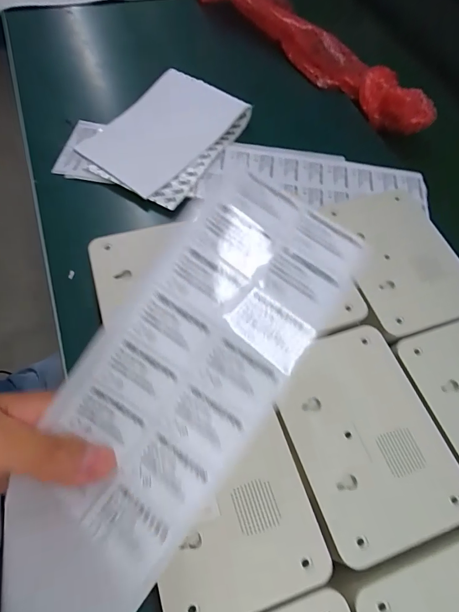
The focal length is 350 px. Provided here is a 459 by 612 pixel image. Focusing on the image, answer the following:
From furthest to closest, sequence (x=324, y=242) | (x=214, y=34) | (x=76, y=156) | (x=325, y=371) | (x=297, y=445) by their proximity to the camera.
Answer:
(x=214, y=34) → (x=76, y=156) → (x=325, y=371) → (x=297, y=445) → (x=324, y=242)

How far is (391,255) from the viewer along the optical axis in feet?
1.079

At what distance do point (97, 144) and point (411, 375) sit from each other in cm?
50.1

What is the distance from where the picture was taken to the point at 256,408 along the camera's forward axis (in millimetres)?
184

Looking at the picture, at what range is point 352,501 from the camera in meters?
0.235

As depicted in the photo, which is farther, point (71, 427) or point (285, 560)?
point (285, 560)

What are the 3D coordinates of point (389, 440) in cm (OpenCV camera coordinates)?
(11.0, 9.4, 25.5)

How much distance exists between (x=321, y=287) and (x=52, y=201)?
0.342 m

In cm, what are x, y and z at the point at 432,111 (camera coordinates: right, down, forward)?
(24.7, -23.9, 45.0)

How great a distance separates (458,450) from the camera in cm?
25.9

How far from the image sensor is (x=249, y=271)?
0.196m

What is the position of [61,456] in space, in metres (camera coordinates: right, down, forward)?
(-0.083, 0.074, 0.167)

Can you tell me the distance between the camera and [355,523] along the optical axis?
0.230 meters

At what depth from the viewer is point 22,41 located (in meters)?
0.557

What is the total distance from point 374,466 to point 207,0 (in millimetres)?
702

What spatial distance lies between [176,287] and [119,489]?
0.107m

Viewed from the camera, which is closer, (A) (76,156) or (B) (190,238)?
(B) (190,238)

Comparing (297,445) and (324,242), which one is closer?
(324,242)

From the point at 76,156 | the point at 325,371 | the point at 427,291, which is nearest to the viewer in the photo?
the point at 325,371

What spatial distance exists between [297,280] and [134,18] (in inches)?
25.16

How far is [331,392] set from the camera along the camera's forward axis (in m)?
0.265

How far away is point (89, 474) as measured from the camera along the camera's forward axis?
0.560 ft
